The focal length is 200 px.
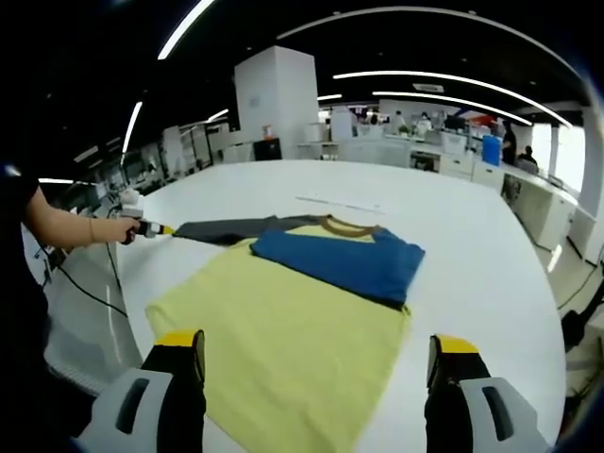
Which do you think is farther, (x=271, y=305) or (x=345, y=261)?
(x=345, y=261)

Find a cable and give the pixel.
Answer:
[90,294]

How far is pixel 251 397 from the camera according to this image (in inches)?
6.09

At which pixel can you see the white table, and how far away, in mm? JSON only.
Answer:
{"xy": [472, 245], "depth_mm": 329}

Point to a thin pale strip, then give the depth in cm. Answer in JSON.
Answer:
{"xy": [344, 203], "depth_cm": 55.2}

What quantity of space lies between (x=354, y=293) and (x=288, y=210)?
0.34 metres

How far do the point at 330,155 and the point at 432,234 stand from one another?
2.91 m

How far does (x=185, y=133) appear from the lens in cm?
418.3

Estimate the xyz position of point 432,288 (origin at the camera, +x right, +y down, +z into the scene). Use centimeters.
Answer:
(17.9, 6.8, 25.8)

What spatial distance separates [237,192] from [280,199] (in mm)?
260

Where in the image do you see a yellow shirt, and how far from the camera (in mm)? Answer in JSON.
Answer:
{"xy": [283, 330], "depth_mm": 230}

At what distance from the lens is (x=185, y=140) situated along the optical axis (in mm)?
4263

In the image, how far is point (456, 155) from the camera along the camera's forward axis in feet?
5.34

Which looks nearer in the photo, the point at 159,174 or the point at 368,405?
the point at 368,405

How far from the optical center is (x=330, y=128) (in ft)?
7.60

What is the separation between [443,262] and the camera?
302 mm

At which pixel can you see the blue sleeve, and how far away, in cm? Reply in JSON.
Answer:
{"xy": [344, 259], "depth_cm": 33.2}

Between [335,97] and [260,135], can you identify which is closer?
[260,135]

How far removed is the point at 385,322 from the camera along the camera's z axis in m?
0.23

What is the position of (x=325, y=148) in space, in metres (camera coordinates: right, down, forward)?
(0.179, -1.450, 2.836)

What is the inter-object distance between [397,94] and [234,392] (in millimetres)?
6974

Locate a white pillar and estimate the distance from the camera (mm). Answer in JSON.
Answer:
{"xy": [276, 104], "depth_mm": 2385}

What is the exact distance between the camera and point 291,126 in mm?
2687
